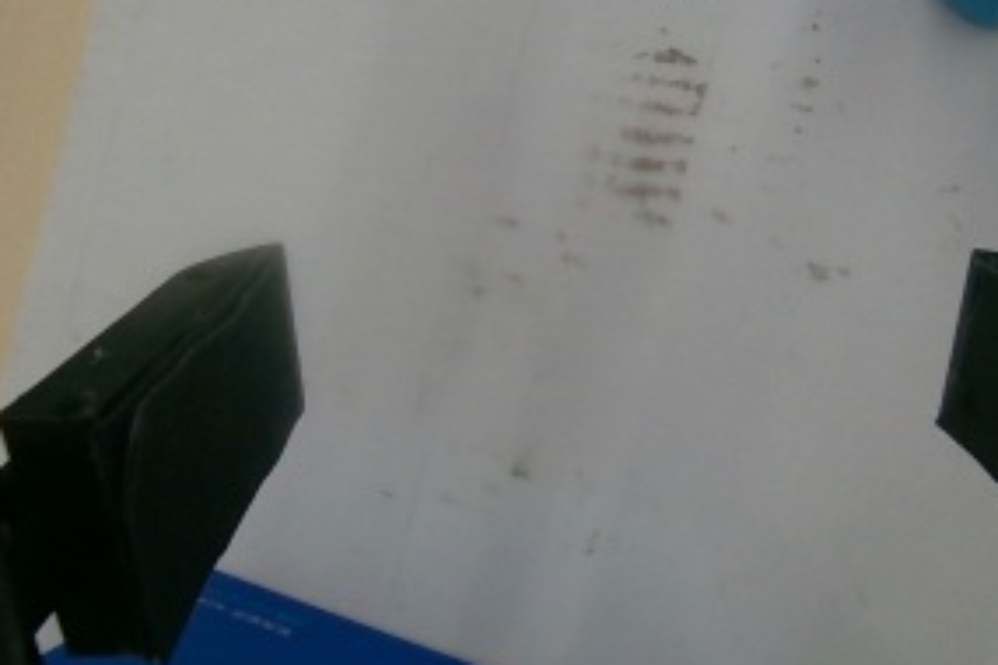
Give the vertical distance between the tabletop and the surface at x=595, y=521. 0.0 centimetres
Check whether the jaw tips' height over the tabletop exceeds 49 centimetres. no
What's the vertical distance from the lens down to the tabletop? 31.2 centimetres
